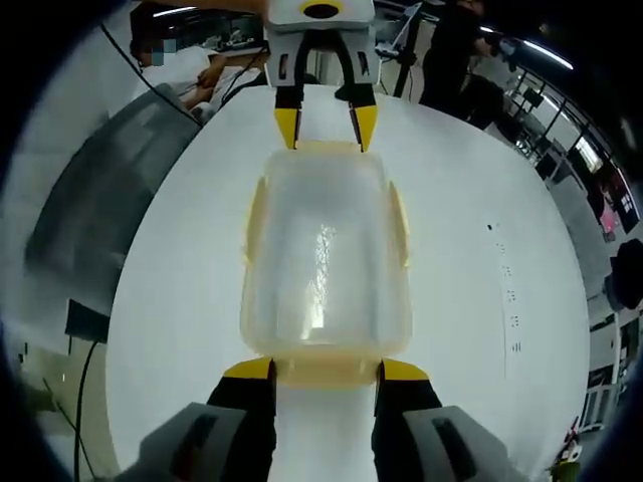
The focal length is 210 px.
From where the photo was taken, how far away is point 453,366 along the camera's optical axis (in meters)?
0.191

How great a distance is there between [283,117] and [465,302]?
29.6cm

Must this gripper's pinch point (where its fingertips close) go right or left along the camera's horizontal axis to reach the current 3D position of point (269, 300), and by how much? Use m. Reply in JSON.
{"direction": "left", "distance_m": 0.058}

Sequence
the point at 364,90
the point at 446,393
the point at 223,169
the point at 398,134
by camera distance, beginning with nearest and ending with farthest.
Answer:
the point at 364,90, the point at 446,393, the point at 223,169, the point at 398,134

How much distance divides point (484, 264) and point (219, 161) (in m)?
0.466

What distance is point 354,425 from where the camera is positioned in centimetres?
16.2

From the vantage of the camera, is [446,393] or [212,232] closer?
[446,393]

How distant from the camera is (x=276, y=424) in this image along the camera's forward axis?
158mm

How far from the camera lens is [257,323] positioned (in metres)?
0.168

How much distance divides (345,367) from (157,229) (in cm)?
31.2

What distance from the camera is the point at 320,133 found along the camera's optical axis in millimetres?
354

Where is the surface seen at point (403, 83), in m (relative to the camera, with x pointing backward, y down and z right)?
(-0.629, -0.740, 0.344)

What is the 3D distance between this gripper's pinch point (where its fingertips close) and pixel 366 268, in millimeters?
87

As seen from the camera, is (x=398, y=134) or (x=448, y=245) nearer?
(x=448, y=245)

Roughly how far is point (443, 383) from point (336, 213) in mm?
232

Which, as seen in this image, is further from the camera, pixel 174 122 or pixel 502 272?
pixel 174 122

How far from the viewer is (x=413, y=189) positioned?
30.4 cm

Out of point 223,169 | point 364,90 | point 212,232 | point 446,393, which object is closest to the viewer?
point 364,90

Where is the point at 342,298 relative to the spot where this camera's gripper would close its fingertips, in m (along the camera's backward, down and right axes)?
(-0.053, -0.019, 0.005)

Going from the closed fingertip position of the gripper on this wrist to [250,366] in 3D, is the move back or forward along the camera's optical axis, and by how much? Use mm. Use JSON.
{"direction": "back", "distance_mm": 37}

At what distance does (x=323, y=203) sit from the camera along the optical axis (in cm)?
22.5

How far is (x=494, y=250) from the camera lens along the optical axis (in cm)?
26.7

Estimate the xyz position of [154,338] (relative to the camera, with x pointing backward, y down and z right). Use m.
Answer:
(-0.180, 0.099, -0.203)

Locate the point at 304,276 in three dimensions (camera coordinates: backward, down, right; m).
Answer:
(-0.190, 0.018, -0.016)

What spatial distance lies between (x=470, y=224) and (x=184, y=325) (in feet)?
1.416

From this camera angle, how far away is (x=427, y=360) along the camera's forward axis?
194 mm

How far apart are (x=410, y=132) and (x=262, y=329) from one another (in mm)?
485
